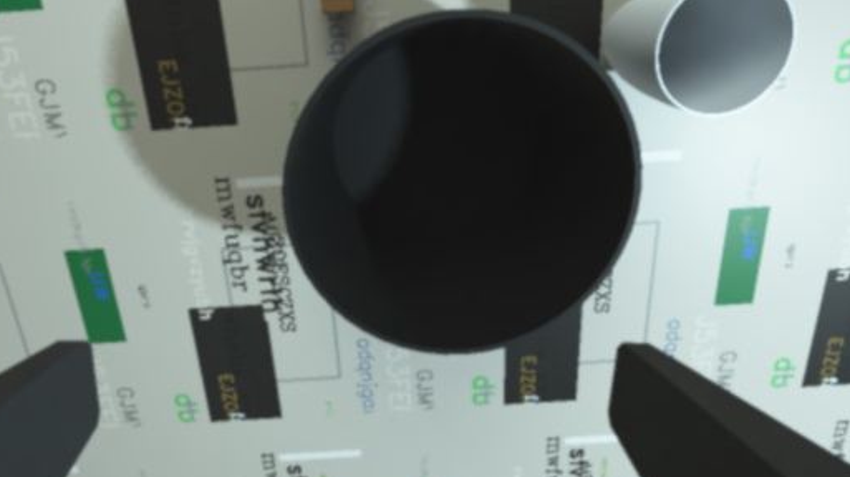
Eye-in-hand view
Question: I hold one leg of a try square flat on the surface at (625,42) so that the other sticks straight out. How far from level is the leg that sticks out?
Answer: 4°

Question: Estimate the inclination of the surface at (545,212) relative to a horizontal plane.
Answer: 82°

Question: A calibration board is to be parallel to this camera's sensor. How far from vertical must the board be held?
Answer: 68°

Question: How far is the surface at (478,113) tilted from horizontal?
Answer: 0°

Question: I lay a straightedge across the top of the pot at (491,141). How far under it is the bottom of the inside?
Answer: 145 mm

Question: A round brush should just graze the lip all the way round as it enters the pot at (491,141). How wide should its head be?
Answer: 184 mm

